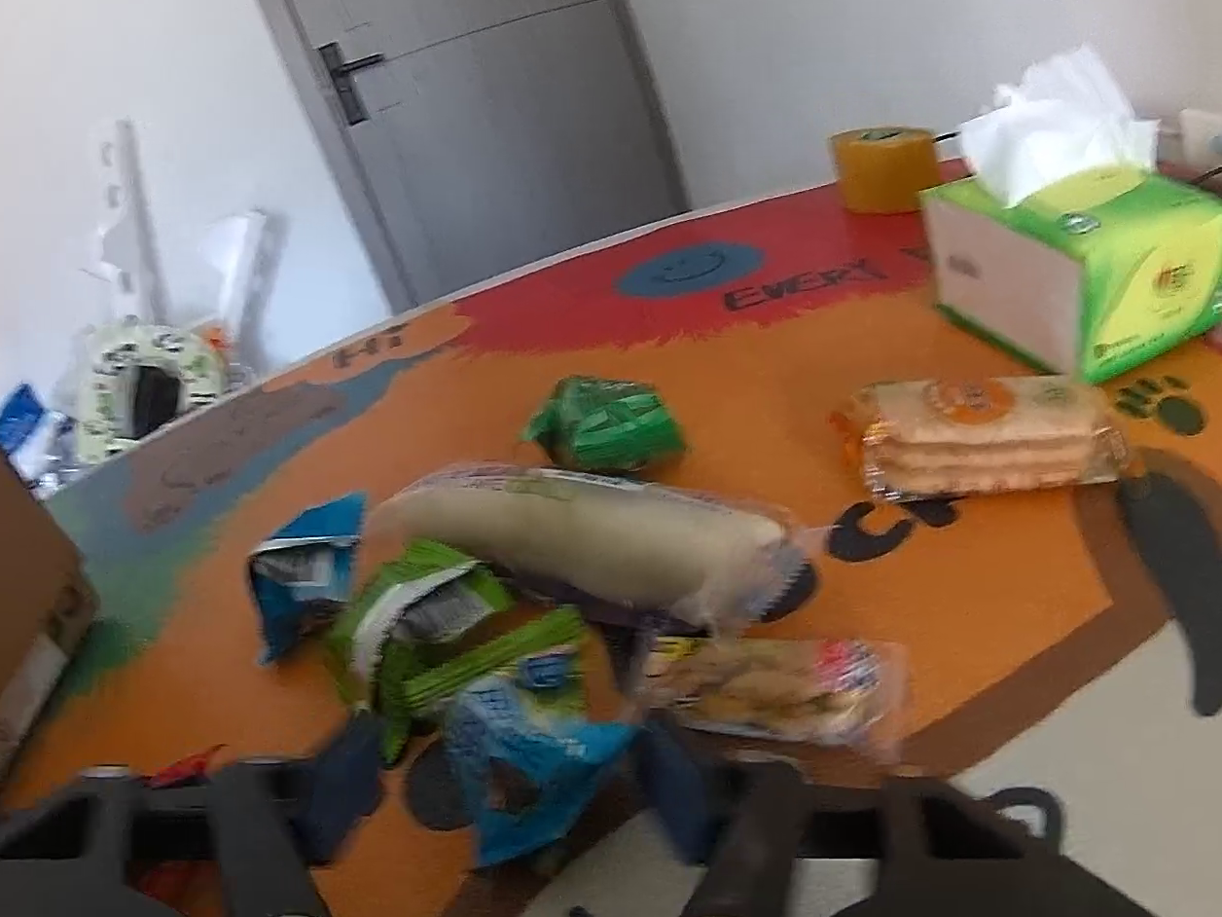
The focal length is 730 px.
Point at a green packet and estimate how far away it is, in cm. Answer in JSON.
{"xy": [592, 426], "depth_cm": 23.5}
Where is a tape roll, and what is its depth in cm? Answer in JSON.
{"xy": [888, 163], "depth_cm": 38.1}
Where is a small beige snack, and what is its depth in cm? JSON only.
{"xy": [921, 439], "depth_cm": 18.7}
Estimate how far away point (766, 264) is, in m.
0.38
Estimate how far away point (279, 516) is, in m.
0.33
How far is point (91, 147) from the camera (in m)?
1.45
